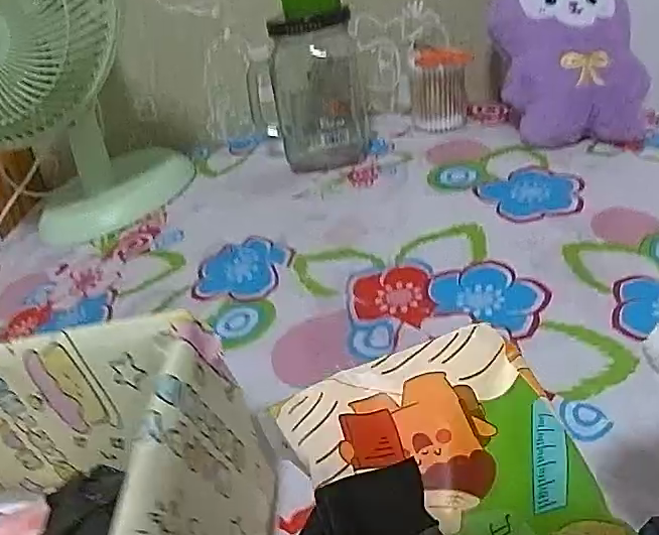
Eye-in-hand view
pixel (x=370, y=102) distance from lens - 66.3 cm
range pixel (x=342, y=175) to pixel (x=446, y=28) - 21.7 cm
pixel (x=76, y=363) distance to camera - 22.1 cm
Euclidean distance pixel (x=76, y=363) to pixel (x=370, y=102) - 50.9 cm
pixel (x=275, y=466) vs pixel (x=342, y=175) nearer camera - pixel (x=275, y=466)
